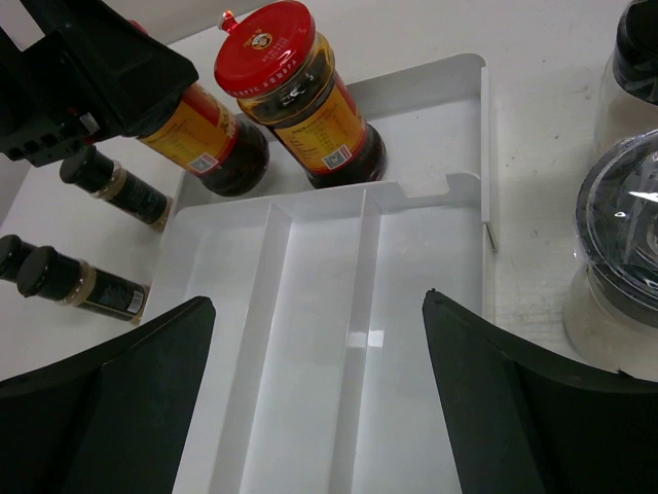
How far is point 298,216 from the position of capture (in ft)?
1.078

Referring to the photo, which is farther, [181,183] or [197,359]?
[181,183]

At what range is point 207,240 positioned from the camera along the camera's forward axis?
378 mm

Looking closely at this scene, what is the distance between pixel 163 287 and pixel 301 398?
15.7 cm

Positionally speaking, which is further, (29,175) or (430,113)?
(29,175)

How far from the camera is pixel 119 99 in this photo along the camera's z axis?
0.650ft

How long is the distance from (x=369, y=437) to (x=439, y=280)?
0.108 metres

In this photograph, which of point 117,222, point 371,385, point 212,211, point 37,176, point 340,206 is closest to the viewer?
point 371,385

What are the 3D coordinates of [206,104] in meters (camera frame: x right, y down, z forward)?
(-0.086, -0.101, 0.279)

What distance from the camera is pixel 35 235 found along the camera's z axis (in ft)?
1.800

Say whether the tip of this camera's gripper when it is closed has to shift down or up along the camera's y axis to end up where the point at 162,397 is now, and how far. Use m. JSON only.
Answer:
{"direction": "down", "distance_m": 0.019}

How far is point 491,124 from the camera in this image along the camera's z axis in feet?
0.872

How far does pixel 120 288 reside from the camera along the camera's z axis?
35.3 centimetres

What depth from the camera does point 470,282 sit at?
25.4 centimetres

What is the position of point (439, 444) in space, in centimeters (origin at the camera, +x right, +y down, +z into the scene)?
(6.2, 11.0, 22.8)

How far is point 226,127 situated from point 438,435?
0.815 ft

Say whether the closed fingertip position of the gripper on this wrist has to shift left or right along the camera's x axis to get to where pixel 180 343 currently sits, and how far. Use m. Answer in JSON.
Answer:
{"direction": "left", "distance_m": 0.038}

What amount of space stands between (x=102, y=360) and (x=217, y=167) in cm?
23.8

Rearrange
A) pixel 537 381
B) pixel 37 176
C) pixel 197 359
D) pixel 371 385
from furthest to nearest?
1. pixel 37 176
2. pixel 371 385
3. pixel 197 359
4. pixel 537 381

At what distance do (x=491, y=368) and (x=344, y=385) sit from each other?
173 millimetres

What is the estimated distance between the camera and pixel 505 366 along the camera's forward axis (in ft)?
0.266

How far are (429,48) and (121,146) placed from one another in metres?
0.410

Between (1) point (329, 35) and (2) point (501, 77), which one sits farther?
(1) point (329, 35)

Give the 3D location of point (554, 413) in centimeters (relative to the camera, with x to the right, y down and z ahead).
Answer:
(3.5, 2.6, 6.3)

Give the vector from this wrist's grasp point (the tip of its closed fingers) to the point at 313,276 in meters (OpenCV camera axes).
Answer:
(-0.009, 0.000, 0.160)

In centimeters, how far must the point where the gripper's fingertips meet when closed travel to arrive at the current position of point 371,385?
13.2

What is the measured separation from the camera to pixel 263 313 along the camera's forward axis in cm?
30.3
